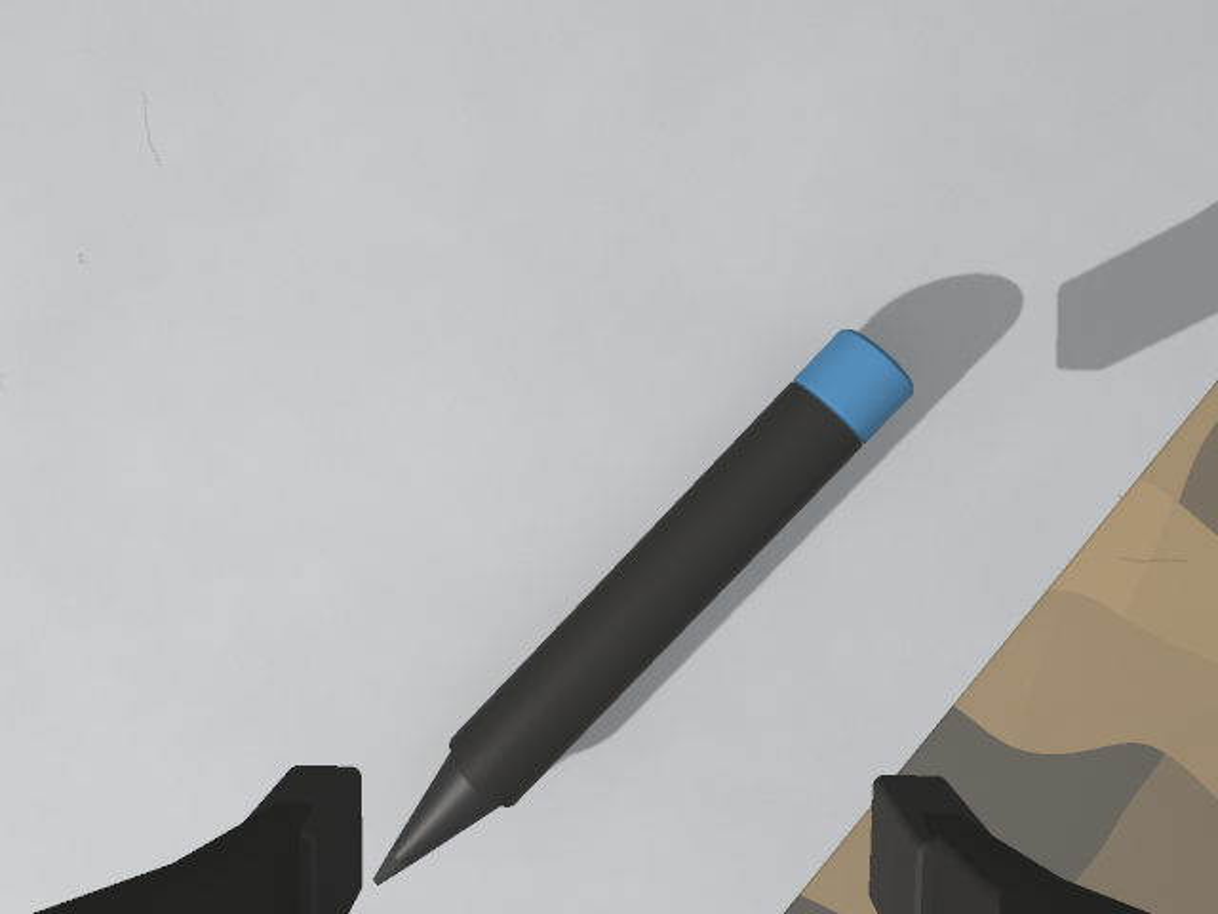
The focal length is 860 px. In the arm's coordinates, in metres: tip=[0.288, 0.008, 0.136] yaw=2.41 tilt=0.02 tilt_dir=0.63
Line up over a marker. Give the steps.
Marker: pixel (659, 589)
Where the gripper would land: (619, 667)
Gap right in the picture ≈ 0.008 m
Gap up in the picture ≈ 0.015 m
Picture right, in the arm's axes = (cos(yaw), sin(yaw)) = (cos(2.41), sin(2.41)) = (-0.744, 0.668)
Picture up, in the arm's axes = (-sin(yaw), cos(yaw)) = (-0.668, -0.744)
Move = gap right × picture right + gap up × picture up = 0.008 × (-0.744, 0.668) + 0.015 × (-0.668, -0.744) = (-0.016, -0.006) m
New position = tip + move = (0.288, 0.008) + (-0.016, -0.006) = (0.272, 0.002) m
Length of the move = √((-0.016)² + (-0.006)²) = 0.017 m
Lined up already (within 0.02 m)? 0.017 < 0.02, so yes
